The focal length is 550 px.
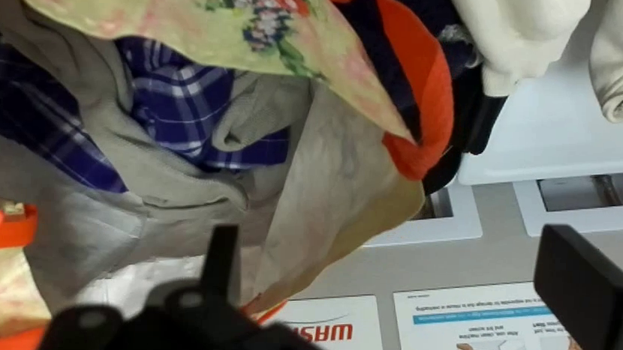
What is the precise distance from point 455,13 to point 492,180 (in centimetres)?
35.6

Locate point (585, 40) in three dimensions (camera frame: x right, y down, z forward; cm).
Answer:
(29.3, -14.5, 61.1)

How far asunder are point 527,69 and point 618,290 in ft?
1.352

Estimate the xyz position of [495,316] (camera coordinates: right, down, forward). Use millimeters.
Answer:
(219, 169, 666)

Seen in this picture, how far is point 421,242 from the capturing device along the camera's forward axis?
72.1 cm

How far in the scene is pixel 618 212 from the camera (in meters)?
0.743

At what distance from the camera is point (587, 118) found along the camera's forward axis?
0.696 metres

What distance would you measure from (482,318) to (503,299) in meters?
0.037

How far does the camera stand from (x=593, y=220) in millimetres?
739

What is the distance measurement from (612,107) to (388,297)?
0.323 m

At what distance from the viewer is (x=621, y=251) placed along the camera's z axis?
718mm

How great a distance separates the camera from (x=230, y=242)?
0.143m

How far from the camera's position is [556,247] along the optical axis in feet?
0.500

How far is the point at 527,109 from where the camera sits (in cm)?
68.1

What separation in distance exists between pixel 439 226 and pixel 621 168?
258 mm

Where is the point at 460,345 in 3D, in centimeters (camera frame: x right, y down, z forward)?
(17.3, 20.0, 65.0)

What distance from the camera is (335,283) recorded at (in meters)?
0.699
